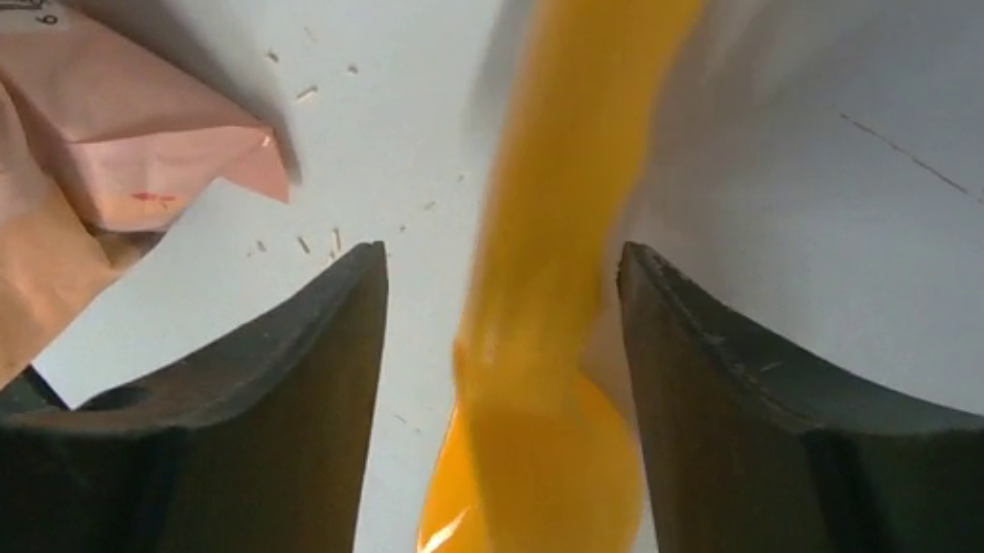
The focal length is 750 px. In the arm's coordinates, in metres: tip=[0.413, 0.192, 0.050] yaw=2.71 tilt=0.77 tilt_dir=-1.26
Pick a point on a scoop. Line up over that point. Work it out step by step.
Scoop: pixel (531, 511)
Where the gripper would land: (533, 236)
Gap right in the picture ≈ 0.005 m
Gap up in the picture ≈ -0.065 m
Picture right, in the arm's axes = (cos(yaw), sin(yaw)) = (cos(2.71), sin(2.71)) = (-0.908, 0.418)
Picture up, in the arm's axes = (-sin(yaw), cos(yaw)) = (-0.418, -0.908)
Move = gap right · picture right + gap up · picture up = 0.005 · (-0.908, 0.418) + (-0.065) · (-0.418, -0.908) = (0.023, 0.061) m
Goal = tip + move = (0.413, 0.192) + (0.023, 0.061) = (0.436, 0.253) m
Distance to move = √(0.023² + 0.061²) = 0.065 m
Lined up already (within 0.02 m)? 0.065 ≥ 0.02, so no
